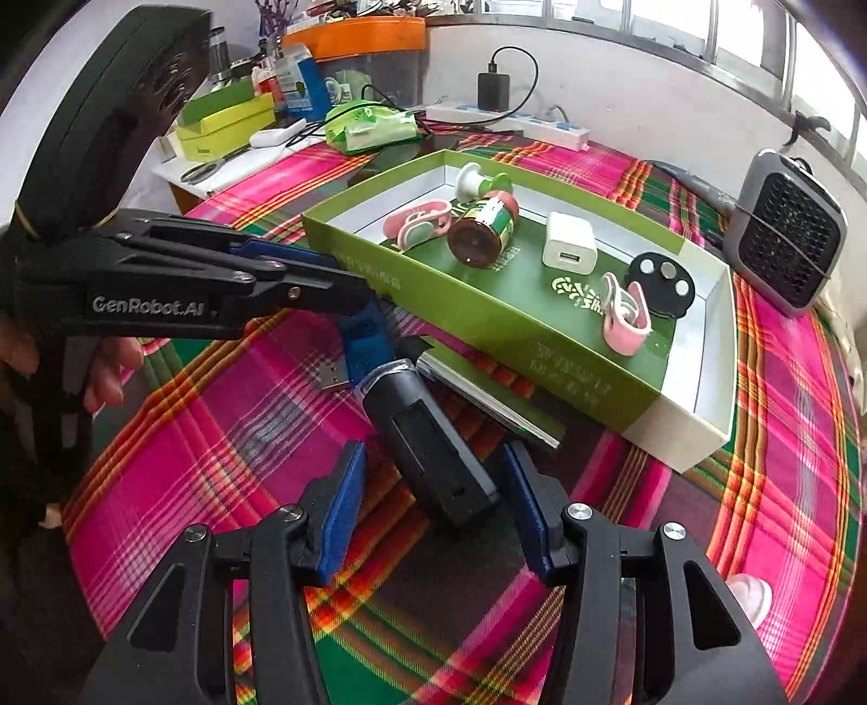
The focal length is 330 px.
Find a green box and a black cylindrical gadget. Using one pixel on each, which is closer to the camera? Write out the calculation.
Green box: pixel (480, 302), depth ≈ 13.1 cm
Black cylindrical gadget: pixel (447, 478), depth ≈ 10.3 cm
Depths: 10.3 < 13.1
Closer: black cylindrical gadget
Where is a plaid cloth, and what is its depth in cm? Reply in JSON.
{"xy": [221, 434], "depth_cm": 13.2}
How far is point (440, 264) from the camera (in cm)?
19.2
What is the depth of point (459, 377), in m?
0.131
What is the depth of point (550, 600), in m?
0.091
